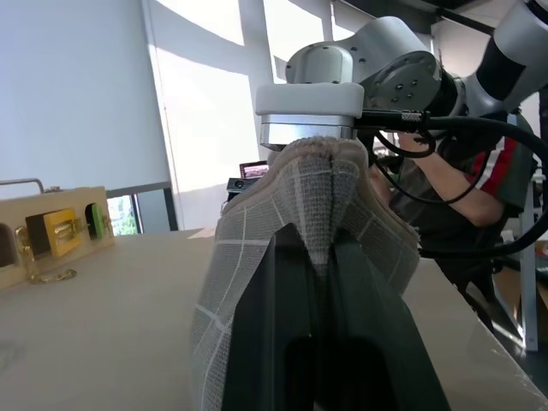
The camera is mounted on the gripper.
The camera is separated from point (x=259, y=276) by 73 mm.
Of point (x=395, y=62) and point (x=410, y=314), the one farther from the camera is point (x=395, y=62).
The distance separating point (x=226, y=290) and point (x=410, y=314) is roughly 81 mm.
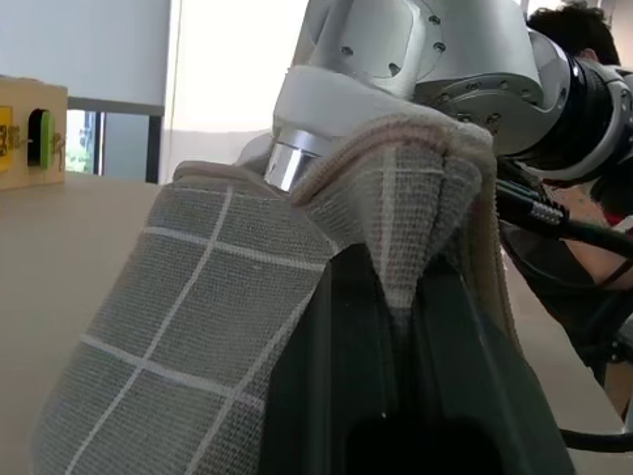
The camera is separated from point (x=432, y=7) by 215 mm.
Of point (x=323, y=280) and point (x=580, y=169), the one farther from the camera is point (x=580, y=169).
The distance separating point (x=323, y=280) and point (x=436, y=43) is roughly 167 mm.
